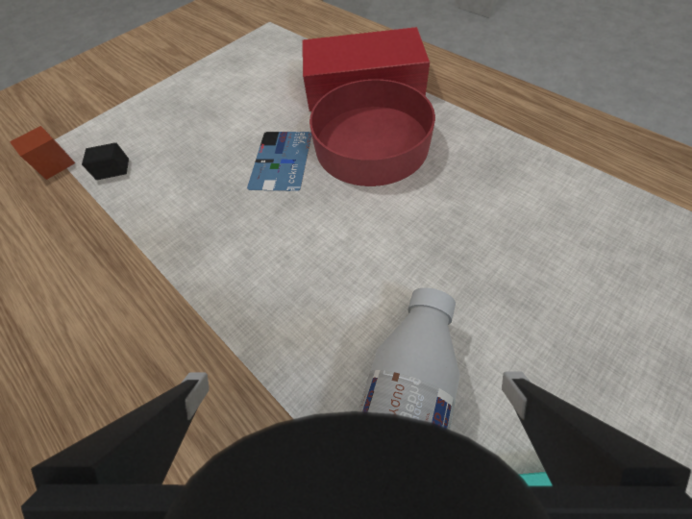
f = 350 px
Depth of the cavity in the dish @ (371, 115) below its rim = 3.1 cm
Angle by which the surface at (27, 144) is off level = 0°
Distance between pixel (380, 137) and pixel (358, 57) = 9.5 cm
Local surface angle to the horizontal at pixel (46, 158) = 90°
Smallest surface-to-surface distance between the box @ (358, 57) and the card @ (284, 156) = 3.5 cm
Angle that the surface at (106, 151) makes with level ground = 0°
